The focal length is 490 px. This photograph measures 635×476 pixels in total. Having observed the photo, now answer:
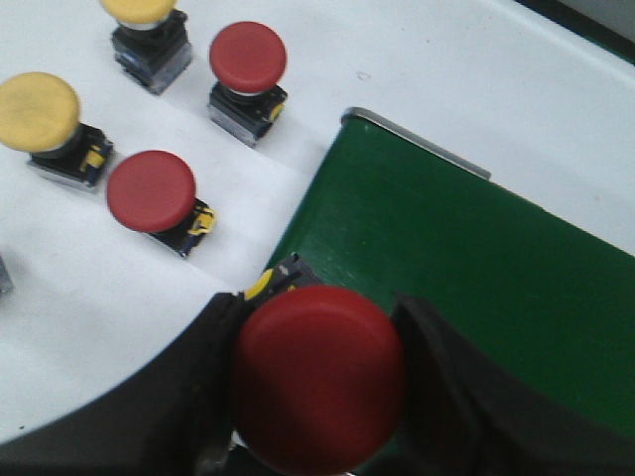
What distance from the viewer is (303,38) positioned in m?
0.33

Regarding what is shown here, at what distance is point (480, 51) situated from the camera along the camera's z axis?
0.35m

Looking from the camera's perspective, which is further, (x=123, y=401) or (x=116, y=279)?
(x=116, y=279)

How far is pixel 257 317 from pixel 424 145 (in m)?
0.16

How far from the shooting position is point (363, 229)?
0.23 m

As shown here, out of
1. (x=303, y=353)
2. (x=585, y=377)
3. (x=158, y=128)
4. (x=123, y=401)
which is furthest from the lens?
(x=158, y=128)

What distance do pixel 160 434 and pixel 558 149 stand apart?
1.107 feet

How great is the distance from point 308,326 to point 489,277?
156 mm

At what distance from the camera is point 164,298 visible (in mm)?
274

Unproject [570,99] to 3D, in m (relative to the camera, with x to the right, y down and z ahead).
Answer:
(0.179, -0.083, 0.348)

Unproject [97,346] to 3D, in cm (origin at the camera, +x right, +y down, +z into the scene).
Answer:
(-11.8, 7.0, 26.3)

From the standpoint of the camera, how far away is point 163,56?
275 millimetres

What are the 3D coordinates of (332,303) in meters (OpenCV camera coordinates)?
(0.003, 0.019, 0.103)

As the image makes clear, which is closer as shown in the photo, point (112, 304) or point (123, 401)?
point (123, 401)

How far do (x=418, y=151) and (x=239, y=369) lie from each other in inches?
6.61

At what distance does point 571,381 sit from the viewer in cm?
22.6

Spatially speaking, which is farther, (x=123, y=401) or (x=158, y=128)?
(x=158, y=128)

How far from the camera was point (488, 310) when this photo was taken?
229mm

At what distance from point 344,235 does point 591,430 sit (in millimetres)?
161

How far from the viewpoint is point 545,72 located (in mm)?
351

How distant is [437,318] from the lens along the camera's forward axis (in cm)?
10.8

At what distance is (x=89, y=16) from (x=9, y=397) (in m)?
0.23

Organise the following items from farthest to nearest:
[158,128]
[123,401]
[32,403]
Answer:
[158,128] > [32,403] > [123,401]
